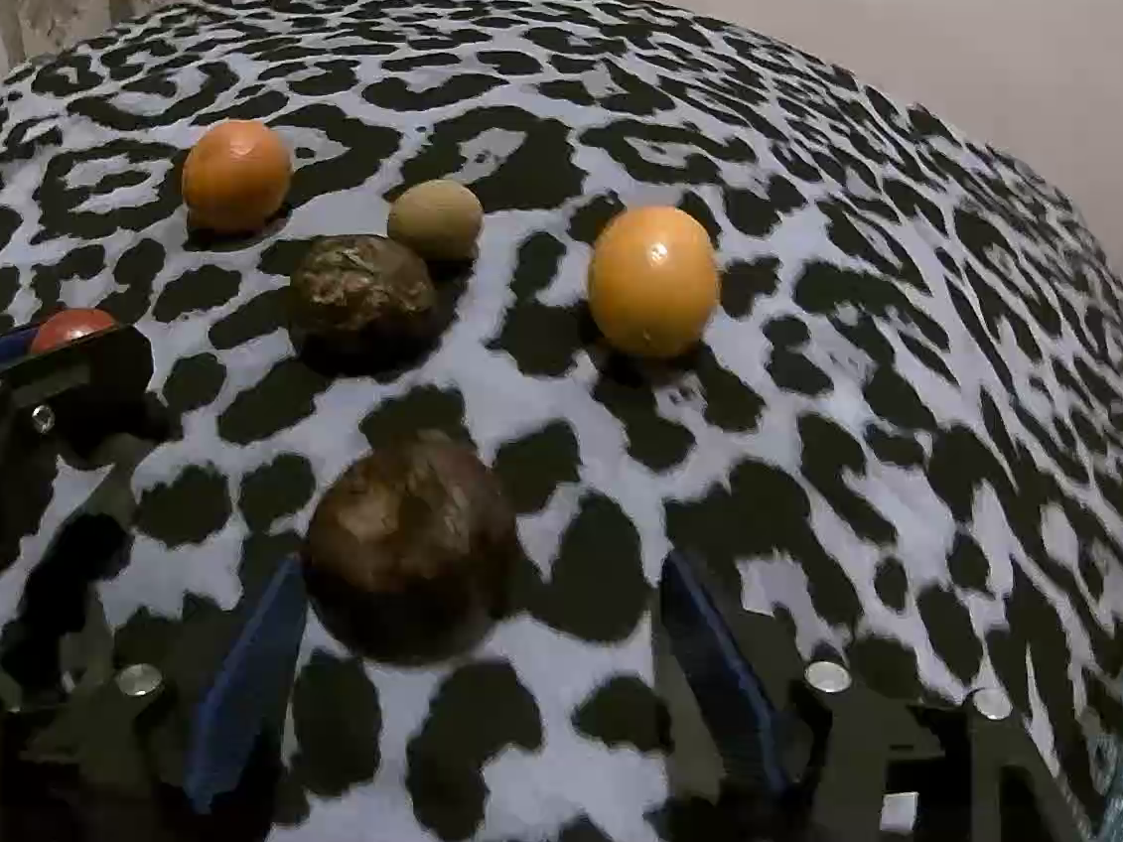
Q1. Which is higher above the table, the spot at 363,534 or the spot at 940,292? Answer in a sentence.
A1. It's the spot at 363,534.

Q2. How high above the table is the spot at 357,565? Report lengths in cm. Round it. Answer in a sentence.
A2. Its height is 2 centimeters.

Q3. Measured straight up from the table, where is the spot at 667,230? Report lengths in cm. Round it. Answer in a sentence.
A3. It's 3 centimeters up.

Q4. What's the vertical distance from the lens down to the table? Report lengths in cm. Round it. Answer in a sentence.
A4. The camera is at 12 centimeters.

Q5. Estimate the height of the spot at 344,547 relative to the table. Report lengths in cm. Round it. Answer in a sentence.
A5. Its height is 2 centimeters.

